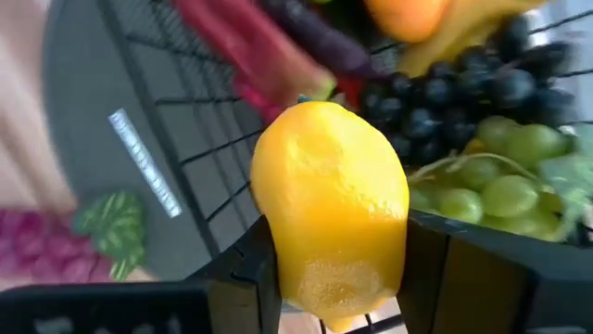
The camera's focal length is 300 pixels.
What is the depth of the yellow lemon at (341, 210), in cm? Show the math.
Physical span ≈ 4.1 cm
Opposite edges: (271, 231), (408, 192)
Span in the image = √((408 − 271)² + (231 − 192)²) = 142 px
Distance from the camera = focal length × physical span / span in the image = 300 × 4.1 / 142 = 8.7 cm
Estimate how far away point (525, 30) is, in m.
0.154
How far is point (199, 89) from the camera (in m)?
0.244
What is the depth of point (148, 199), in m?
0.257
